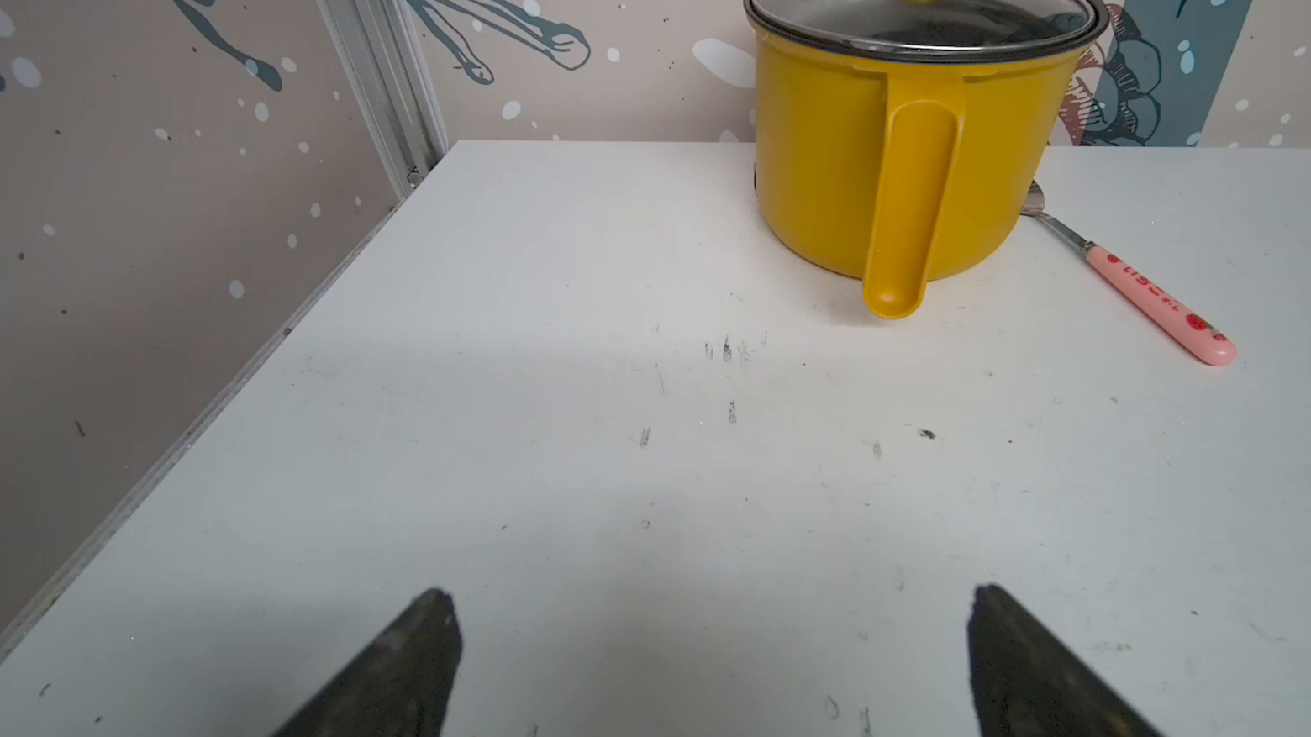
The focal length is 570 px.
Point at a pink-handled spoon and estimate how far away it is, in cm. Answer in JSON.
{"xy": [1178, 320], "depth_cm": 27.4}
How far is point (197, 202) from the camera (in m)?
0.321
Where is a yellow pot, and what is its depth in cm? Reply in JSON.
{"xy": [915, 55], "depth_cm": 22.8}
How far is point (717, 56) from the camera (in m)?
0.443
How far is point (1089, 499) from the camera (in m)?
0.218
